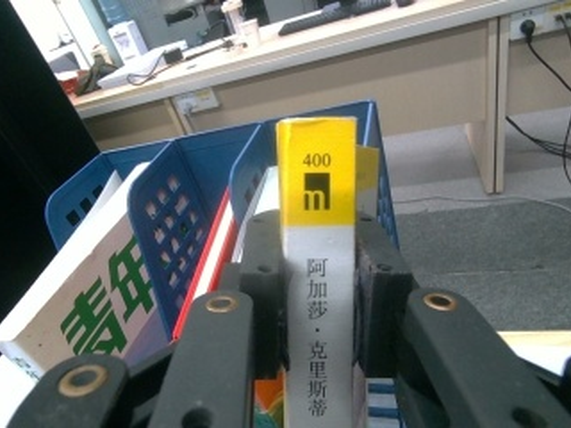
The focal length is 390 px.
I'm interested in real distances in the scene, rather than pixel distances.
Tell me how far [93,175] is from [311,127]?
12.46 inches

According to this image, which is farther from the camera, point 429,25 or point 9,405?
point 429,25

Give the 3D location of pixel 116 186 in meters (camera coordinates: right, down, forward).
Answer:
(-0.144, -0.024, 0.327)

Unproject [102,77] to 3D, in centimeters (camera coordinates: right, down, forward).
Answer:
(-87.6, -65.4, 182.4)

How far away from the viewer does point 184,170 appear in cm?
33.2

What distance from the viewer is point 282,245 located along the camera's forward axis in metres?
0.085

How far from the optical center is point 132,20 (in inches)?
176.46

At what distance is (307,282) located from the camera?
0.281 ft

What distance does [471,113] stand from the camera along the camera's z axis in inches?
55.28

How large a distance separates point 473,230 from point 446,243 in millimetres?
116

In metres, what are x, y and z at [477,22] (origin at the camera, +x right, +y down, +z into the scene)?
(0.594, -0.595, 1.212)

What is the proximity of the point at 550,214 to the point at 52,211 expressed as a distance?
5.175 ft

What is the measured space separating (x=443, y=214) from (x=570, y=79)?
1.960 ft

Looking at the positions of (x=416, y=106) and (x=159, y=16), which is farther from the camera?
(x=159, y=16)

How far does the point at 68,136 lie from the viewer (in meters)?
1.358

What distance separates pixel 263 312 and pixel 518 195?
5.629ft

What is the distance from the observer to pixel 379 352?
0.080 meters

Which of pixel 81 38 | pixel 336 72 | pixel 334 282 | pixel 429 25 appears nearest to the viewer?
pixel 334 282

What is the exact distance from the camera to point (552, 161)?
1.629 metres

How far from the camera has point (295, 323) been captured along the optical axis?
8.7 centimetres

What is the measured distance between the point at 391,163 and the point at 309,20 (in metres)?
0.791

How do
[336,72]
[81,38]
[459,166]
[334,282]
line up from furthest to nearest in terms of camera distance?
[81,38], [459,166], [336,72], [334,282]

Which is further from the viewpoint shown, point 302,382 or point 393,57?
point 393,57
